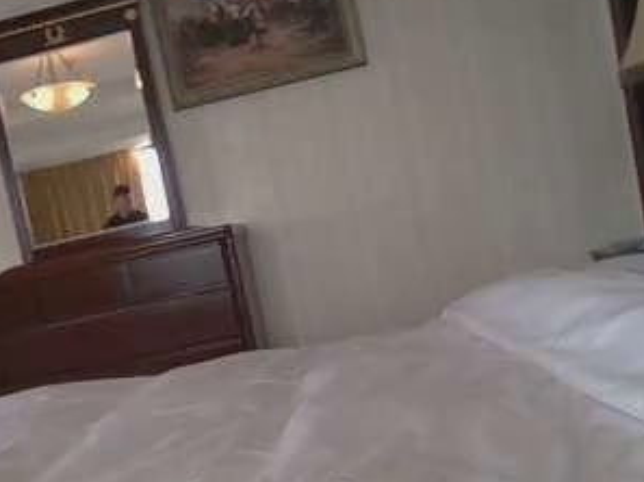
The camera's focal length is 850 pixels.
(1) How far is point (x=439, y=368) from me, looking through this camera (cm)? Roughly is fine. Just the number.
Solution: 103
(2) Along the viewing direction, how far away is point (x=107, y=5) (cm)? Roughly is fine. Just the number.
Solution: 339
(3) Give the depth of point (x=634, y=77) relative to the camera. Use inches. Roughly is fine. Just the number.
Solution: 88
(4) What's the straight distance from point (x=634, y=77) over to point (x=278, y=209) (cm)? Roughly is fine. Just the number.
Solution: 159
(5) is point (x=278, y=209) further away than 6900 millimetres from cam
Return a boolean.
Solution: false
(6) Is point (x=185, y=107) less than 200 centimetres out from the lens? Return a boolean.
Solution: false
